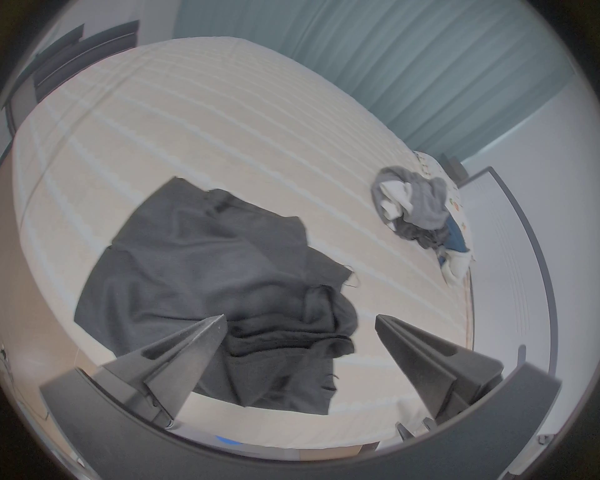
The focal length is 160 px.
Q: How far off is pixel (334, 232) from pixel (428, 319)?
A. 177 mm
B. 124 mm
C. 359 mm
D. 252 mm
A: C. 359 mm
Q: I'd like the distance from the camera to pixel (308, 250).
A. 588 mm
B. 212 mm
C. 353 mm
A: B. 212 mm
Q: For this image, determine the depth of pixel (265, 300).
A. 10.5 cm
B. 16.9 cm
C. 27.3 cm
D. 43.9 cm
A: B. 16.9 cm
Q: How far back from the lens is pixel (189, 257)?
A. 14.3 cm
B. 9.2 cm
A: A. 14.3 cm
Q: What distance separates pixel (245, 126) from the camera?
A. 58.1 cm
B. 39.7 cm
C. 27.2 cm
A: C. 27.2 cm
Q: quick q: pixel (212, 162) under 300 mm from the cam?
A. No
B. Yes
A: B. Yes
